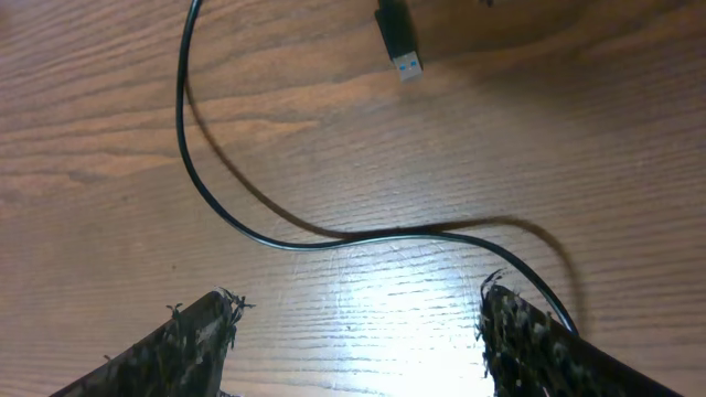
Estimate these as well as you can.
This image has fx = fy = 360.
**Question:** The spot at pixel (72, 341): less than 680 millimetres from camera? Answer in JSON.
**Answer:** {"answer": true}

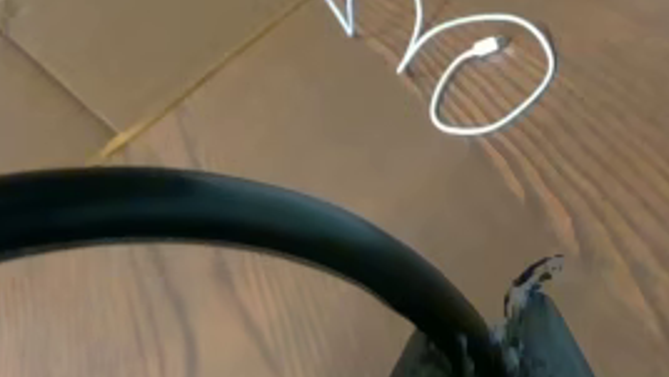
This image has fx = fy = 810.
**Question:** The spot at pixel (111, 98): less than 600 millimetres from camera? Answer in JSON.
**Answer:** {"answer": false}

